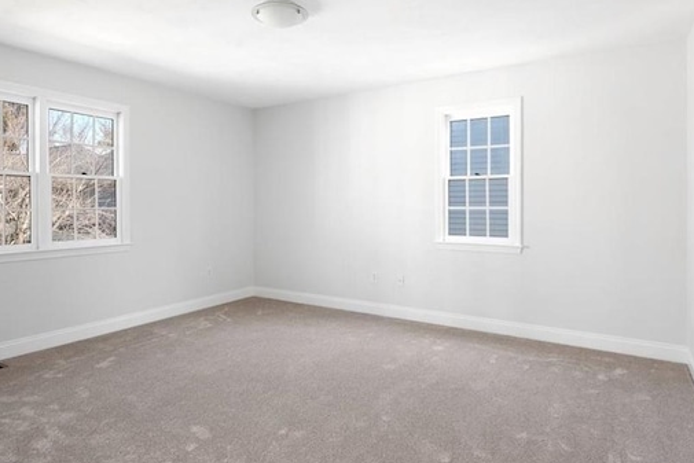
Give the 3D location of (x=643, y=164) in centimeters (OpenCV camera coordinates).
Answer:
(248, -57, 422)

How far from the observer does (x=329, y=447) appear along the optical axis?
2.59 metres

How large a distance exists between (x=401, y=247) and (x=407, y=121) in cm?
141

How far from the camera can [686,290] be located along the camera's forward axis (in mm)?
4107

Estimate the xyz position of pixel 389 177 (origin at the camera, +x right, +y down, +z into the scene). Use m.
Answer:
(0.48, -0.61, 5.57)

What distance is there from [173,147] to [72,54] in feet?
4.96

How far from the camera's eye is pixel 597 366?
3967mm

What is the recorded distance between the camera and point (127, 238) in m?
4.99

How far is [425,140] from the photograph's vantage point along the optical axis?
17.4 ft

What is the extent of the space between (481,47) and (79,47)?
345 cm

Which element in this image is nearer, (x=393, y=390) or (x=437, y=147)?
(x=393, y=390)

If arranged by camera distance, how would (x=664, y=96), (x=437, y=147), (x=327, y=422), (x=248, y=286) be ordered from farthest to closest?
1. (x=248, y=286)
2. (x=437, y=147)
3. (x=664, y=96)
4. (x=327, y=422)

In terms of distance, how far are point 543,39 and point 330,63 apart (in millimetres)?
1843

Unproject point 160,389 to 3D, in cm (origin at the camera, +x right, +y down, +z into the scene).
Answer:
(-131, 110, 333)

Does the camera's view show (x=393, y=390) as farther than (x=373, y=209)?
No

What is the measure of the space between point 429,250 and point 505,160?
1.21 meters

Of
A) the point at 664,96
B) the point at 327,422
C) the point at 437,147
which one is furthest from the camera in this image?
the point at 437,147

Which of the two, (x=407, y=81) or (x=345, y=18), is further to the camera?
(x=407, y=81)

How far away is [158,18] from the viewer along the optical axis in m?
3.43

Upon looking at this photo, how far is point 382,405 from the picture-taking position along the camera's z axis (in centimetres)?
315

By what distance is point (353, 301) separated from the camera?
5.89m

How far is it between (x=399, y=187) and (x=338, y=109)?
1.28 m

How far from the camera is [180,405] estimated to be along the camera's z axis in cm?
307
